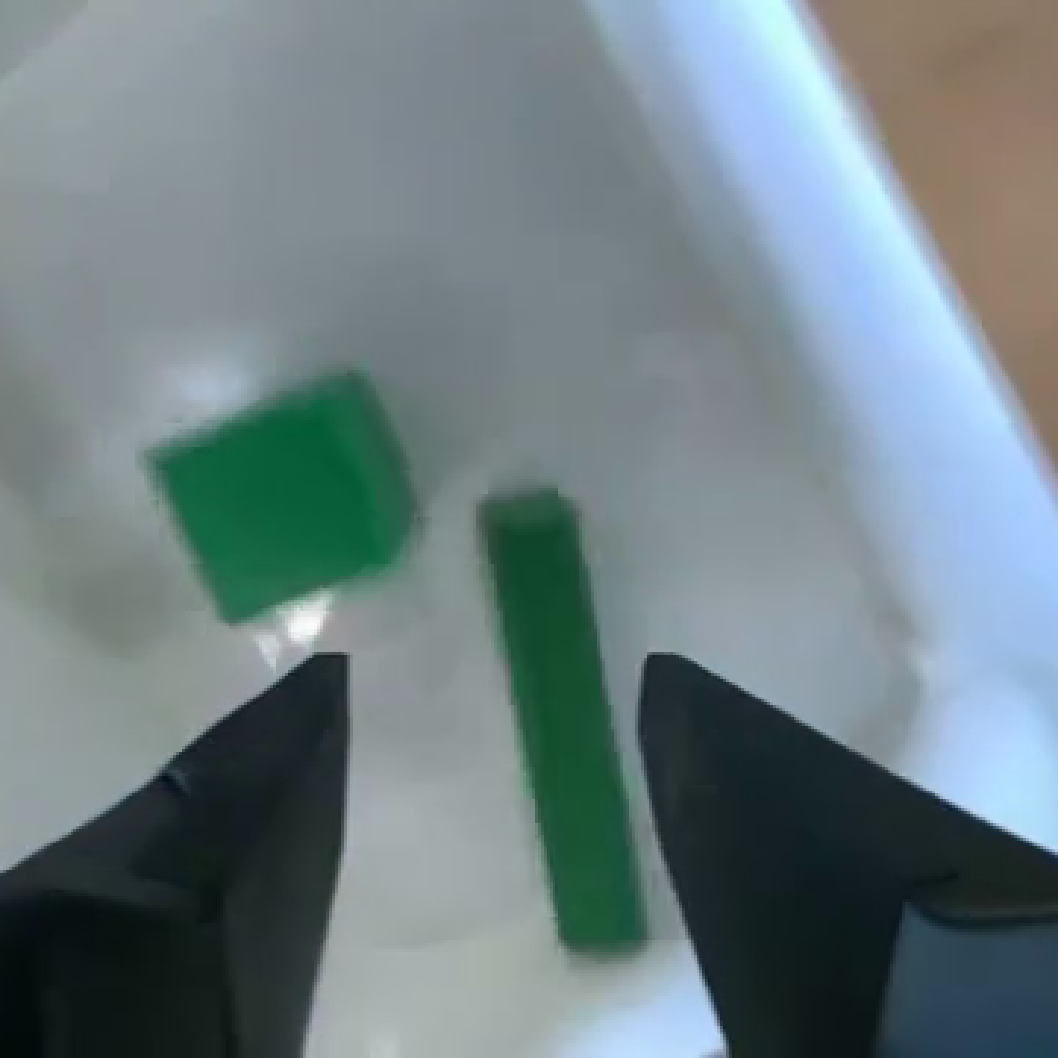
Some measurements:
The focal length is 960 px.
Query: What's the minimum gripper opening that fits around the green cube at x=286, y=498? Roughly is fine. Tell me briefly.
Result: I'd put it at 4 centimetres.
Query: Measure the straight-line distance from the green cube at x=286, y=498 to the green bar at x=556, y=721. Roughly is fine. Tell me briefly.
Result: I'd say 6 centimetres.
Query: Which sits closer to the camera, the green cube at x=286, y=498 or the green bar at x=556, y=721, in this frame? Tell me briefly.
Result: That would be the green cube.
